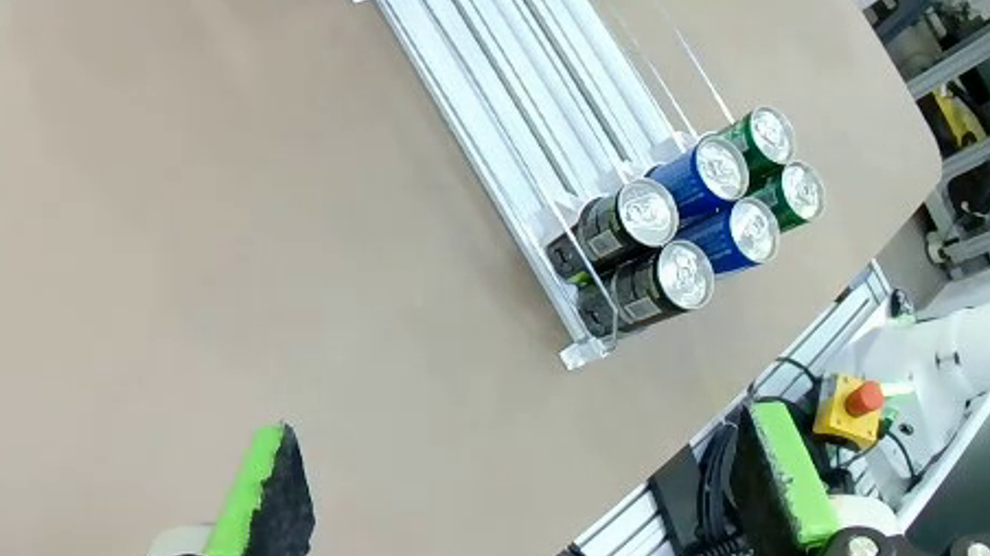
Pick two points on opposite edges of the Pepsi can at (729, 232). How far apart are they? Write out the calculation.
Actual span ~ 4.5 cm
Edge pixels: (719, 212), (746, 265)
Span in pixels = sqrt((746 - 719)**2 + (265 - 212)**2) = 59 px
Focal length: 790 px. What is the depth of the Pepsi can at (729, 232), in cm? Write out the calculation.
Depth = focal length * actual span / span in pixels = 790 * 4.5 / 59 = 60.3 cm
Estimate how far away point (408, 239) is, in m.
0.618
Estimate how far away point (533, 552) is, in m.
0.576
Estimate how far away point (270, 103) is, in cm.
60.6
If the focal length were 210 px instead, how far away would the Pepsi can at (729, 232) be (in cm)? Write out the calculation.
Depth = focal length * actual span / span in pixels = 210 * 4.5 / 59 = 16.0 cm
